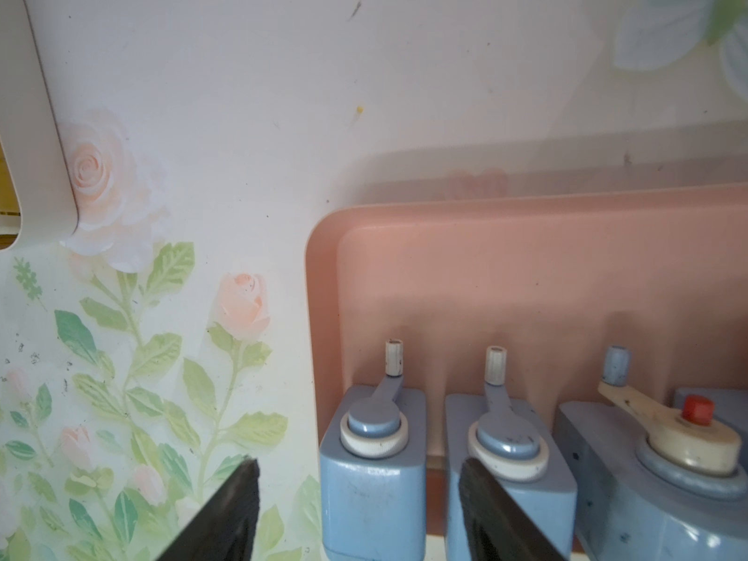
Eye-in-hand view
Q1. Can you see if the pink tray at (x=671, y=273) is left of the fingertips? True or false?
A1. false

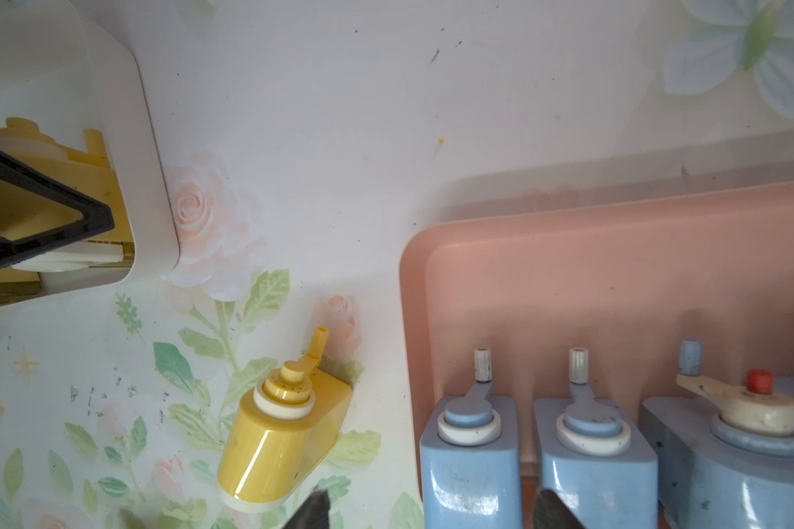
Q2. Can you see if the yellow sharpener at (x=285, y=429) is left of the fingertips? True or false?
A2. true

